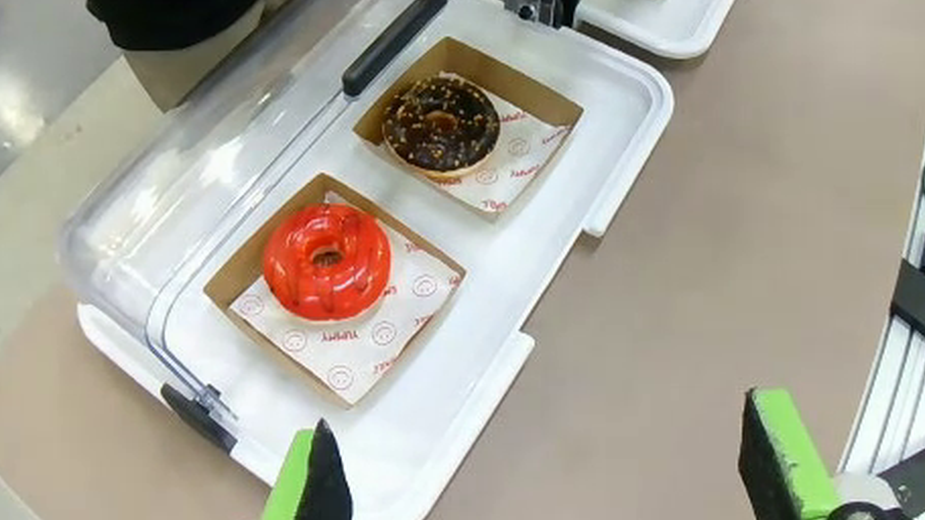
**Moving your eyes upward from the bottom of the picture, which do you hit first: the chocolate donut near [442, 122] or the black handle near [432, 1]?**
the chocolate donut

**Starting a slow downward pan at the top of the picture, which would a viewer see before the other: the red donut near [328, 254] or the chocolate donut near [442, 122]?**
the chocolate donut

